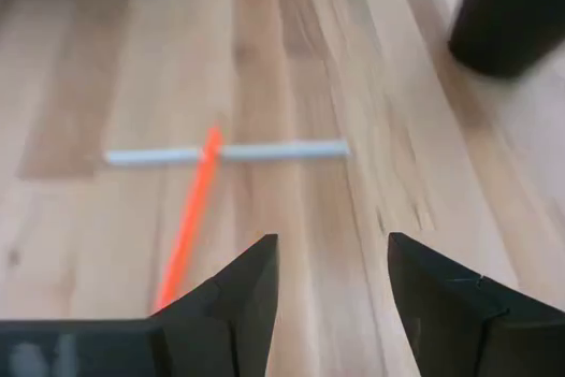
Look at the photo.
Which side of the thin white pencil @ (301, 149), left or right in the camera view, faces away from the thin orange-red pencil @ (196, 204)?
right
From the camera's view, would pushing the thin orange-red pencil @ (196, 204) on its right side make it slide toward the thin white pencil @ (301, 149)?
no
